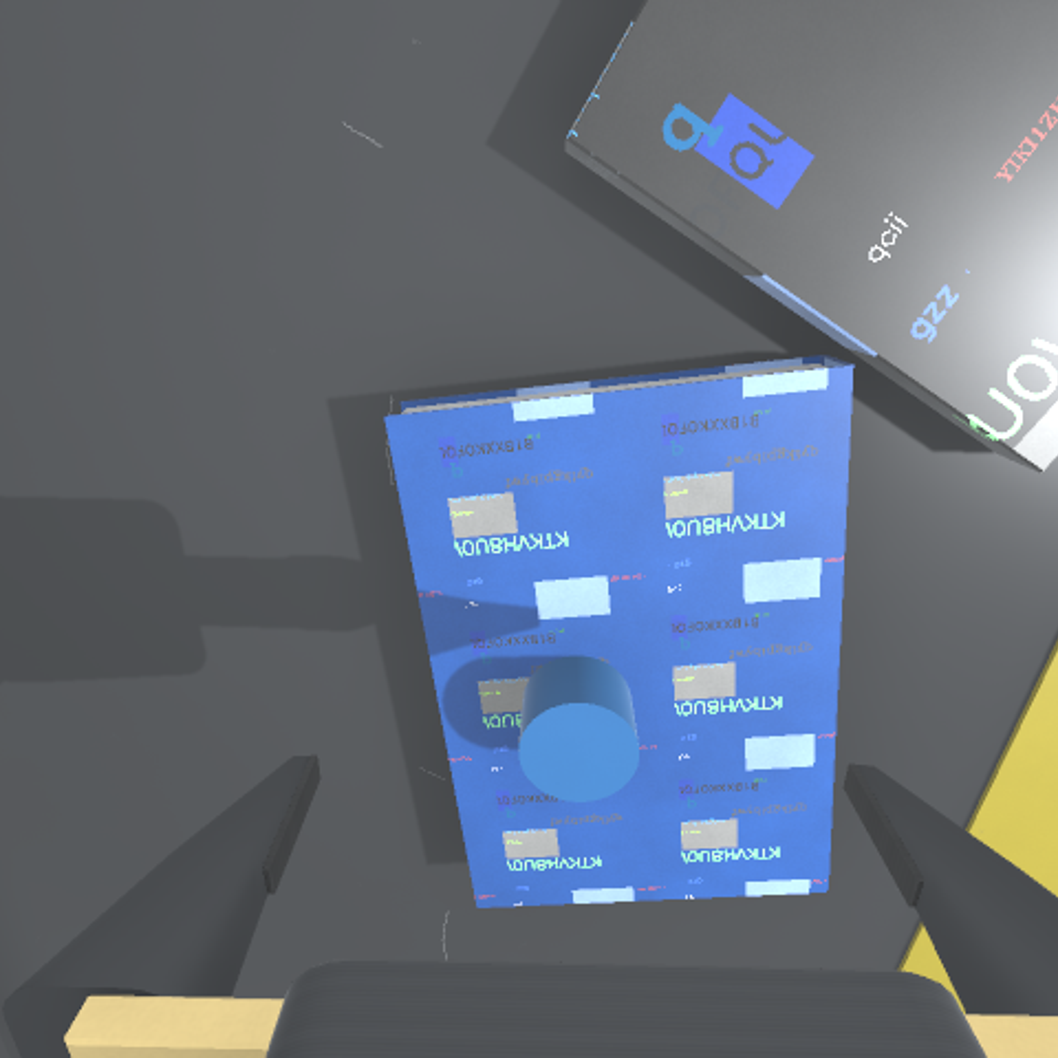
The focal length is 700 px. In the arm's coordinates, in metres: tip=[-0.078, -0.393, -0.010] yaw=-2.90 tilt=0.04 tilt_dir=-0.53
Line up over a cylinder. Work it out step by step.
Cylinder: at (578, 730)
Spot straight below the gripper: (574, 611)
Offset right in the picture ≈ 0.001 m
Offset up in the picture ≈ -0.024 m
Picture right, in the arm's axes = (cos(yaw), sin(yaw)) = (cos(-2.90), sin(-2.90)) = (-0.971, -0.239)
Picture up, in the arm's axes = (-sin(yaw), cos(yaw)) = (0.239, -0.971)
Move = offset right × picture right + offset up × picture up = 0.001 × (-0.971, -0.239) + (-0.024) × (0.239, -0.971) = (-0.007, 0.023) m
New position = tip + move = (-0.078, -0.393) + (-0.007, 0.023) = (-0.085, -0.370) m
Length of the move = √((-0.007)² + 0.023²) = 0.024 m
Lined up already (within 0.02 m)? 0.024 ≥ 0.02, so no
